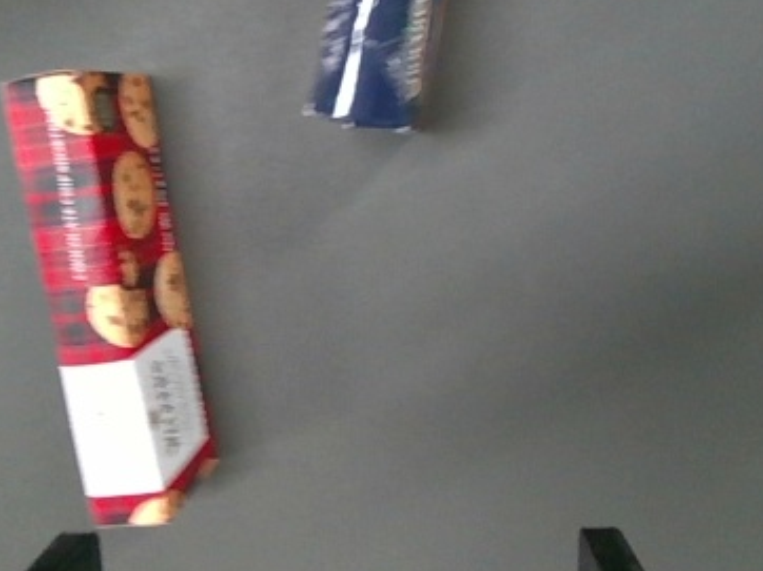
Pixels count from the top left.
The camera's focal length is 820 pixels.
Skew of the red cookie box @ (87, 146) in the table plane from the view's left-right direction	82 deg
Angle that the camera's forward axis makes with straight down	12 deg
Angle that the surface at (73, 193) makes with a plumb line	88 deg
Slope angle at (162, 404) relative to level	85 deg
